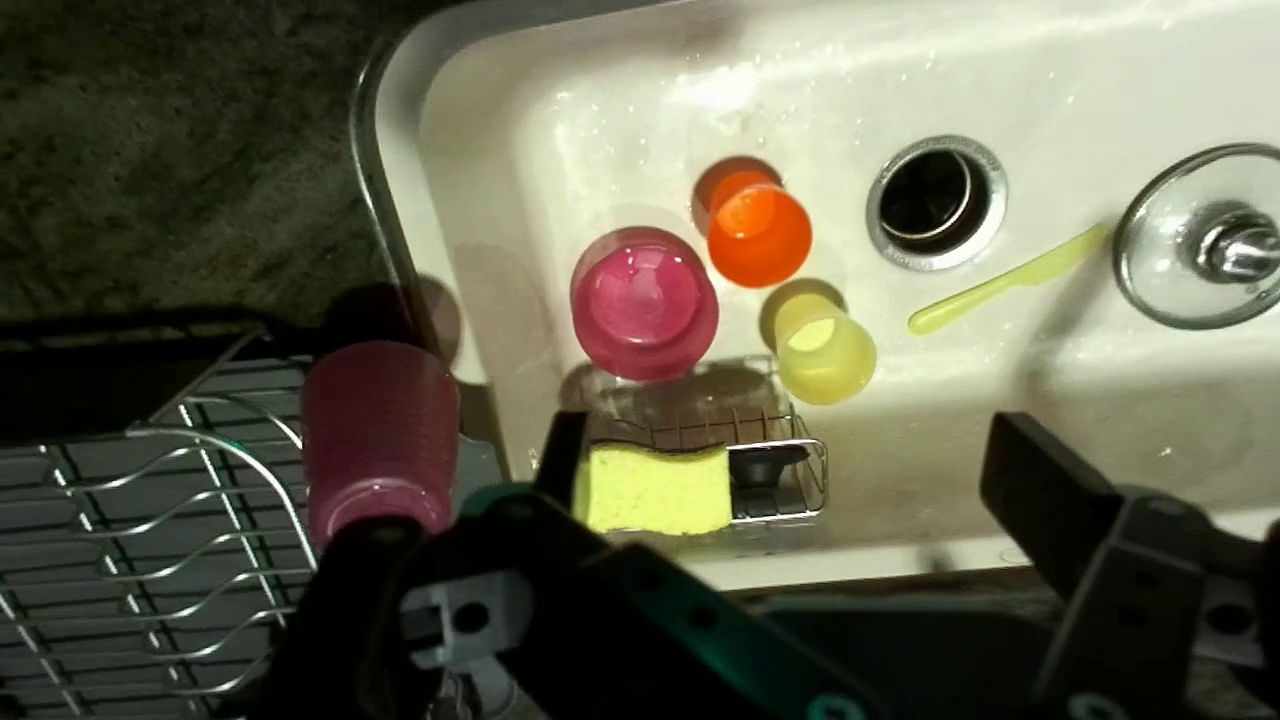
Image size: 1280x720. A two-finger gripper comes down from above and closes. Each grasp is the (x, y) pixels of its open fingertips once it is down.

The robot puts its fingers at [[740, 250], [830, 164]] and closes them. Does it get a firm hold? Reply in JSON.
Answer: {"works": false, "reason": "slips"}

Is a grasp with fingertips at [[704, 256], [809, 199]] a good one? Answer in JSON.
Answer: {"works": true}

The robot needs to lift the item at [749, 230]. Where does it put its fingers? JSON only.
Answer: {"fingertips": [[700, 249], [812, 207]]}

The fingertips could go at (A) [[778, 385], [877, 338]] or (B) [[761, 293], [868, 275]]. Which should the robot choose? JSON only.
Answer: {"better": "A", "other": "slips"}

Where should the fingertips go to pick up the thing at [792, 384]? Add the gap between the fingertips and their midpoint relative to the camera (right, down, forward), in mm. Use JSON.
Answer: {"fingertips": [[767, 362], [870, 321]], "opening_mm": 90, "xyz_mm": [145, -17, 614]}

